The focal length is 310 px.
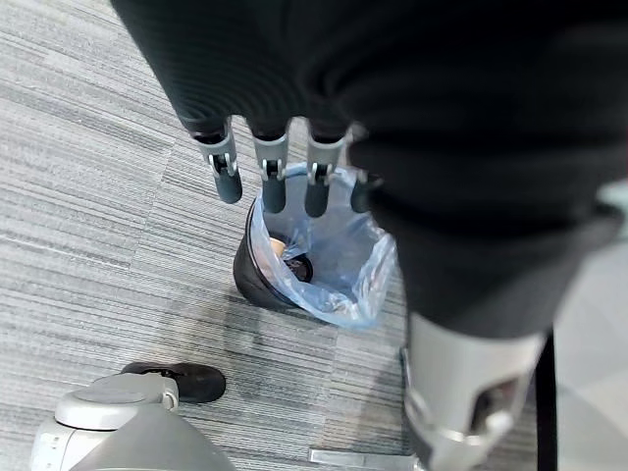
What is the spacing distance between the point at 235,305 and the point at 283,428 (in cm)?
25.6

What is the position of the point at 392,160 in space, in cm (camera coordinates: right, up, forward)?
(1.5, 1.9, 6.4)

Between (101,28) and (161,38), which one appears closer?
(161,38)

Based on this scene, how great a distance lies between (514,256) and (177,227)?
0.614 m

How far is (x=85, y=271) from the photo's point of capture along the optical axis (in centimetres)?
52.5

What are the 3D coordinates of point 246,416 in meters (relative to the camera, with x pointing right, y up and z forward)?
(-0.139, -0.307, 0.580)

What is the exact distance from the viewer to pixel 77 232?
1.737 feet

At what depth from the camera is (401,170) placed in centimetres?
6.3

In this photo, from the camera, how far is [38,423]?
47.0 centimetres

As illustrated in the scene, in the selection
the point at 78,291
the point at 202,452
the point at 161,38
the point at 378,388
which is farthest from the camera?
the point at 378,388

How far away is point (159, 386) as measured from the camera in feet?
1.336

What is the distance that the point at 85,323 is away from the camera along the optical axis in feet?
1.685

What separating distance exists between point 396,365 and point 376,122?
2.385 feet

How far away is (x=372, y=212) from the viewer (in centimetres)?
7.6

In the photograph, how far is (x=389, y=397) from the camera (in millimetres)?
690

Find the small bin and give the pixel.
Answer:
(329, 266)

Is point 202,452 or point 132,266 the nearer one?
point 202,452

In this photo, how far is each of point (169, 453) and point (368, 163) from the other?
0.197 m
